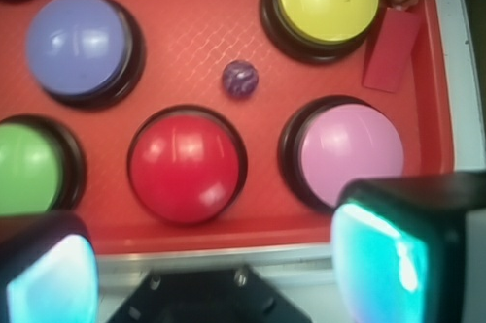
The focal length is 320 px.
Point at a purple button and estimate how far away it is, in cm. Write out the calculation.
Pixel: (79, 43)
Edges: (36, 77), (117, 12)
Size in the image = √((117 − 36)² + (77 − 12)²) = 104 px
Actual size ≈ 7.1 cm
Depth = focal length × actual size ÷ size in the image = 320 × 7.1 ÷ 104 = 21.8 cm
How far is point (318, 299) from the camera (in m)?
0.23
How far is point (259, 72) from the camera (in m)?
0.24
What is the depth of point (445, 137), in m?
0.23
